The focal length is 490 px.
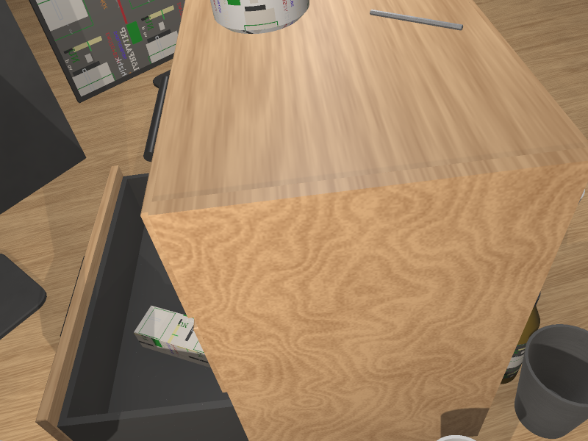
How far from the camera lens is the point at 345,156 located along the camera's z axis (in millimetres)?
294

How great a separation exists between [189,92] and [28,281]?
1.850 ft

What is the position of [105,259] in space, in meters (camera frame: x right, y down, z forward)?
(-0.252, 0.052, 0.658)

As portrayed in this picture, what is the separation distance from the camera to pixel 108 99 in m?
1.158

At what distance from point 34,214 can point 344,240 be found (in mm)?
781

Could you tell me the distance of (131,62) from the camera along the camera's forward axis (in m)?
1.038

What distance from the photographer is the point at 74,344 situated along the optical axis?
0.559 m

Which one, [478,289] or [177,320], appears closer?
[478,289]

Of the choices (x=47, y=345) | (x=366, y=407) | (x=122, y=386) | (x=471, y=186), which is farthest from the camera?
(x=47, y=345)

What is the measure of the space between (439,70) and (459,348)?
8.82 inches

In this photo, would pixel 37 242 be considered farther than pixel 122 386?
Yes

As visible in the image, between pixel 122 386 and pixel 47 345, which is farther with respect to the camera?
pixel 47 345

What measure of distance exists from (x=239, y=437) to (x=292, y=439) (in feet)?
0.229

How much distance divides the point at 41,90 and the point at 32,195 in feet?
1.015

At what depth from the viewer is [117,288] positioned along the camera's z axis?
680 mm

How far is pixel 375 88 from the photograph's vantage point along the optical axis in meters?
0.342

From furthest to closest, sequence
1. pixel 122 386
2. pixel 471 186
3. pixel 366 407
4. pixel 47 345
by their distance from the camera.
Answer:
pixel 47 345, pixel 122 386, pixel 366 407, pixel 471 186

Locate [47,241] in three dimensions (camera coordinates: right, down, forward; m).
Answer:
(-0.424, 0.036, 0.845)

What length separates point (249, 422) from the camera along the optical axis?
48.5cm

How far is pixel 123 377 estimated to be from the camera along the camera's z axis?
63.5 cm

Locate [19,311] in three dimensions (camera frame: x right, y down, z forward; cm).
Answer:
(-40.9, 13.5, 73.3)

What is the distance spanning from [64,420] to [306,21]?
459 millimetres

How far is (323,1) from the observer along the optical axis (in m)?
0.454
